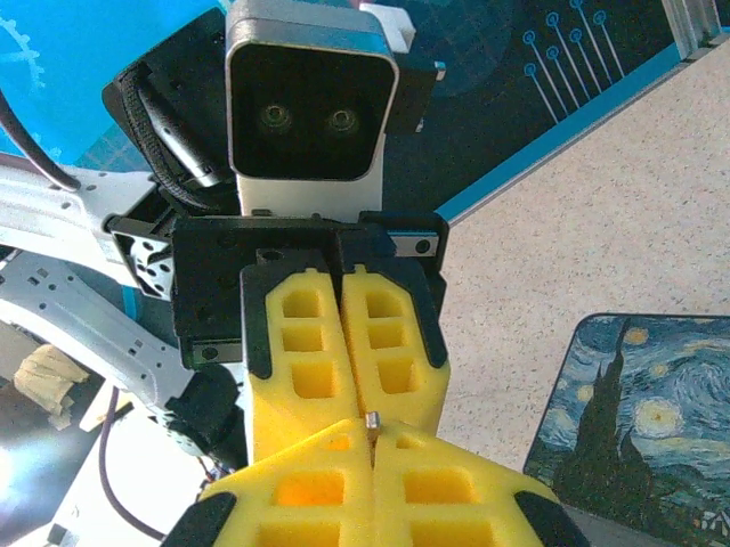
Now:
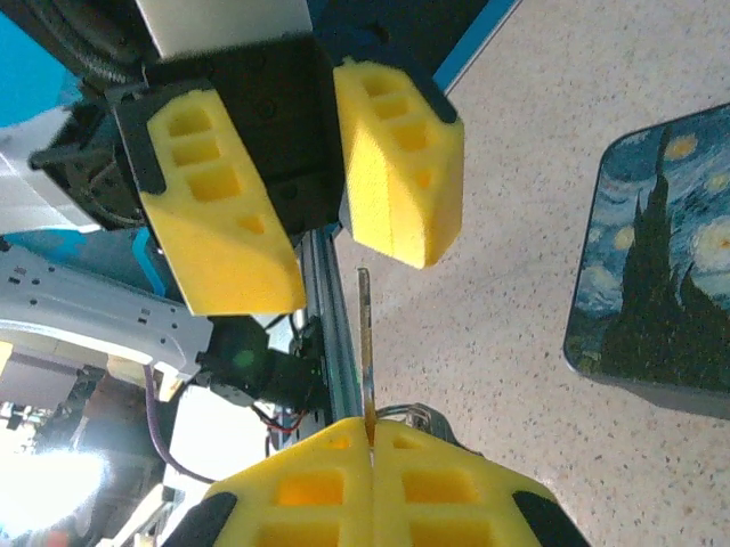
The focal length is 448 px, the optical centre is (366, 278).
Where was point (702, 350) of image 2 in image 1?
[630, 495]
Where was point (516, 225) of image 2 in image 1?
[491, 355]
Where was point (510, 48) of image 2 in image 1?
[513, 207]
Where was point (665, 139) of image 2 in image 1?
[626, 326]
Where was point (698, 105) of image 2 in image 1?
[650, 303]
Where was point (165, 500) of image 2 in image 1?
[50, 542]
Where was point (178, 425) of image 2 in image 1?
[90, 460]
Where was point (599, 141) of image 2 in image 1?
[572, 306]
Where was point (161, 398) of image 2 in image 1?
[81, 426]
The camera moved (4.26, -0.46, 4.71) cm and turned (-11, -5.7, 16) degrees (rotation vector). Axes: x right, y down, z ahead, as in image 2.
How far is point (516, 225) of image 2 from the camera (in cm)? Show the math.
Same point in image 1: (491, 355)
Lens distortion: small
Corrected for the turn = (491, 355) rotated by (11, 5.7, -16) degrees = (544, 226)
Parallax in x = 544 - 516 = 28 px
Pixels from centre = 544 - 366 = 178 px
Depth = (focal length · move right - pixels from centre · move ahead) / parallax = (448 · 4.26 - 178 · 4.71) / 28 = (1908.48 - 838.38) / 28 = 1070.1 / 28 = 38.2 cm
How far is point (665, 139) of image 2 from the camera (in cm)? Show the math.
Same point in image 1: (626, 326)
Lens distortion: small
Corrected for the turn = (626, 326) rotated by (11, 5.7, -16) degrees = (684, 155)
Parallax in x = 684 - 665 = 19 px
Pixels from centre = 684 - 366 = 318 px
Depth = (focal length · move right - pixels from centre · move ahead) / parallax = (448 · 4.26 - 318 · 4.71) / 19 = (1908.48 - 1497.78) / 19 = 410.7 / 19 = 21.6 cm
